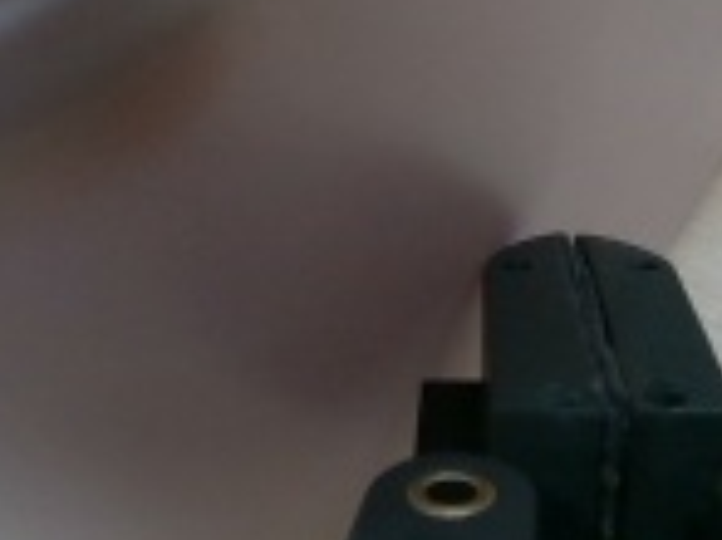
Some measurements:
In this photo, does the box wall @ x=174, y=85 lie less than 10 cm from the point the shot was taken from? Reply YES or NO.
YES.
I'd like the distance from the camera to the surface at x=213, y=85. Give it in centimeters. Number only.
6.7
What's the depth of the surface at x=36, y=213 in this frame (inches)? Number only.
2.6
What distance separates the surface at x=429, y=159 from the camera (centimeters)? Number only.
8.6
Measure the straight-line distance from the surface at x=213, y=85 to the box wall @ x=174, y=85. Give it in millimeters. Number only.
3
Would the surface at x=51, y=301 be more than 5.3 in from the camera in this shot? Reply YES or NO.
NO.
